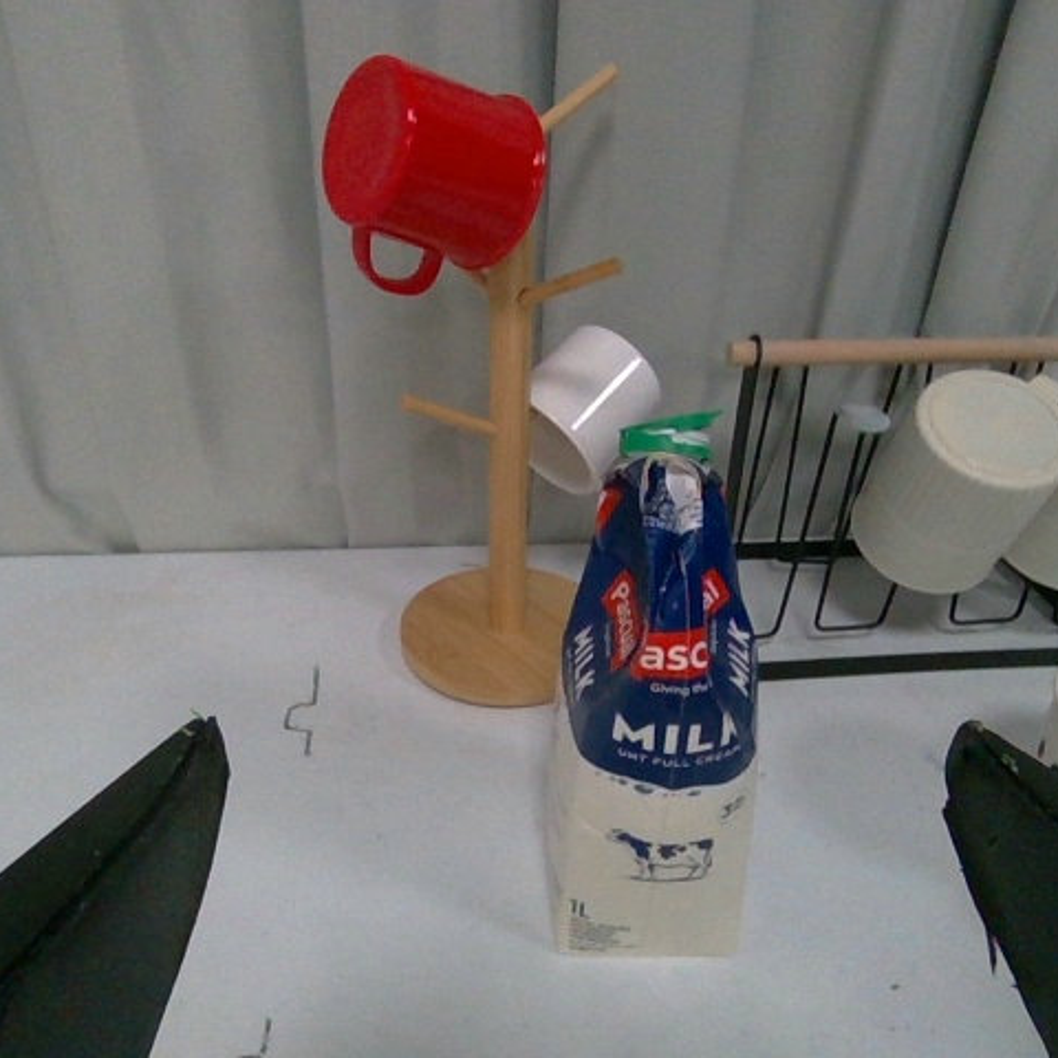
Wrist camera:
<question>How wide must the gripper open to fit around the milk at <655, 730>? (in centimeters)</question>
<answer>6.8 cm.</answer>
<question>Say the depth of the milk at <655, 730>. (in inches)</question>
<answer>10.7 in.</answer>
